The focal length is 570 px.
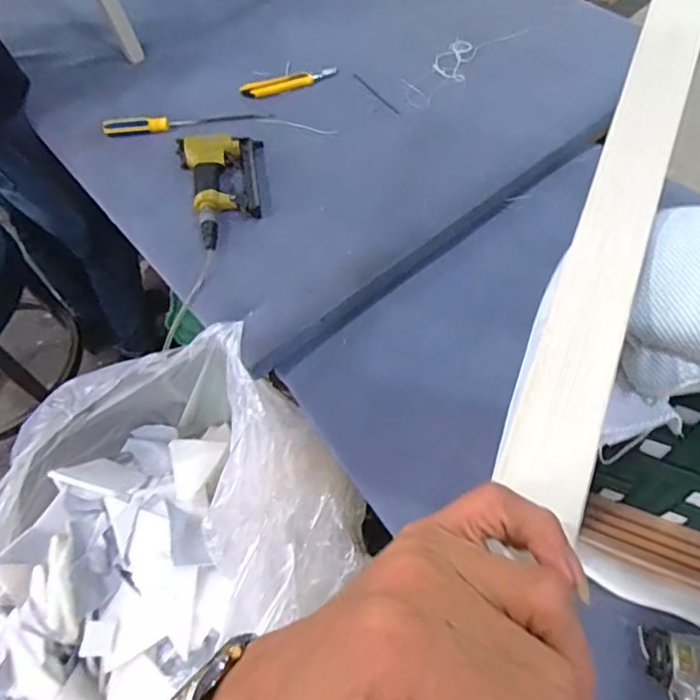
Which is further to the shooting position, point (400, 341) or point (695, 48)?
point (400, 341)

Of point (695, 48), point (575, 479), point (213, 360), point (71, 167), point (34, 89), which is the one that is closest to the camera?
point (575, 479)

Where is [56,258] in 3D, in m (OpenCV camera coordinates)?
(-0.754, -0.240, 1.531)

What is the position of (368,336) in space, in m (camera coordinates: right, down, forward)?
(0.029, -0.020, 0.824)

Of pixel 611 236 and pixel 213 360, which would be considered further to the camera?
pixel 213 360

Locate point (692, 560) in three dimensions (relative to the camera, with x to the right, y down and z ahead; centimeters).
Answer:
(36.8, 22.5, 59.8)

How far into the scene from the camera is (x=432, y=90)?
1064mm

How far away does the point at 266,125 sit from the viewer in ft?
3.383

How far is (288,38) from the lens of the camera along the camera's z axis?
4.009ft

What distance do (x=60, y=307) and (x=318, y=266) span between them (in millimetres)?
981

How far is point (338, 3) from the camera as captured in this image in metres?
1.267

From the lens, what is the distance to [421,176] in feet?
3.077

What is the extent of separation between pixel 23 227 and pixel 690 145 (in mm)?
2169

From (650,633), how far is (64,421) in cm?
95.8

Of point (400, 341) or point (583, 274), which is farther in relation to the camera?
point (400, 341)

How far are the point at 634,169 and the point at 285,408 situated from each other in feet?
2.158

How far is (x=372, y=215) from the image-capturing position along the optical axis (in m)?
0.904

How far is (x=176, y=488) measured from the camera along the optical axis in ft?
3.426

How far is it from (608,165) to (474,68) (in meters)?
0.901

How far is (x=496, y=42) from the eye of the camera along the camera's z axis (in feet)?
3.633

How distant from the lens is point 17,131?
115.3 cm

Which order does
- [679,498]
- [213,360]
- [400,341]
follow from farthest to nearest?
[213,360] → [400,341] → [679,498]

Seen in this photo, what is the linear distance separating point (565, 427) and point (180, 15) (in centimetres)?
133.8
